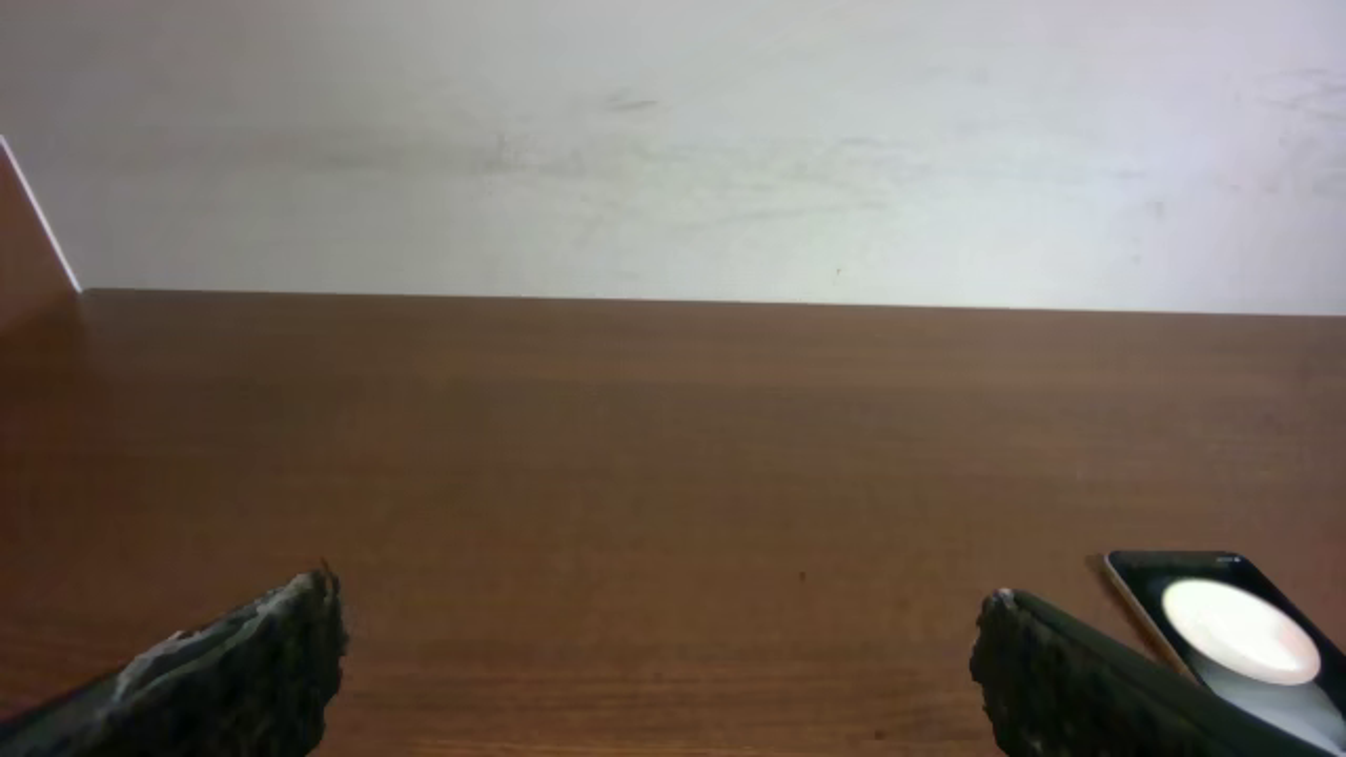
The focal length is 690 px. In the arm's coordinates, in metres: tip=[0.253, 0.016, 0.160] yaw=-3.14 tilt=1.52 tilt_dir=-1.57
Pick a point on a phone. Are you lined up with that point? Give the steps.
Phone: at (1231, 631)
Where the gripper would land, going straight down: below the picture
Gap right in the picture ≈ 0.251 m
Gap up in the picture ≈ 0.146 m
Picture right, in the arm's axes = (cos(yaw), sin(yaw)) = (cos(-3.14), sin(-3.14)) = (-1.000, -0.002)
Picture up, in the arm's axes = (-sin(yaw), cos(yaw)) = (0.002, -1.000)
Move = gap right × picture right + gap up × picture up = 0.251 × (-1.000, -0.002) + 0.146 × (0.002, -1.000) = (-0.251, -0.147) m
Goal = tip + move = (0.253, 0.016) + (-0.251, -0.147) = (0.002, -0.131) m
Length of the move = √((-0.251)² + (-0.147)²) = 0.291 m
Lined up (within 0.02 m)? 0.291 ≥ 0.02, so no
